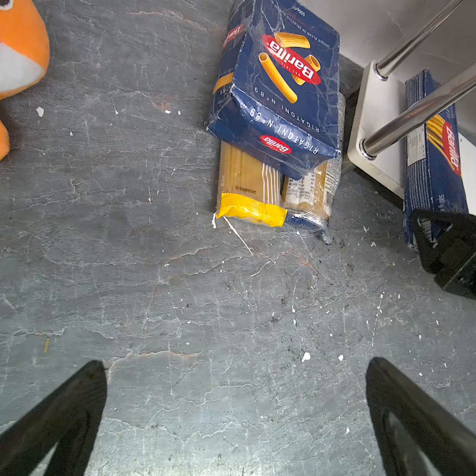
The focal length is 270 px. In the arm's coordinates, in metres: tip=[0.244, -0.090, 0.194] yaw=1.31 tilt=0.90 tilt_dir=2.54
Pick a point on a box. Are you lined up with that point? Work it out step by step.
Box: at (275, 90)
Spot straight below the gripper: (160, 352)
Offset right in the image ≈ 0.085 m
Offset up in the image ≈ 0.242 m
Image right, in the arm's axes = (cos(yaw), sin(yaw)) = (cos(1.31), sin(1.31)) = (0.258, 0.966)
Image up, in the arm's axes = (-sin(yaw), cos(yaw)) = (-0.966, 0.258)
Move = offset right * image right + offset up * image up = 0.085 * (0.258, 0.966) + 0.242 * (-0.966, 0.258) = (-0.212, 0.145) m
Goal = tip + move = (0.244, -0.090) + (-0.212, 0.145) = (0.032, 0.055) m
Distance to move = sqrt((-0.212)^2 + 0.145^2) = 0.257 m
Lined up (within 0.02 m)? 0.257 >= 0.02, so no
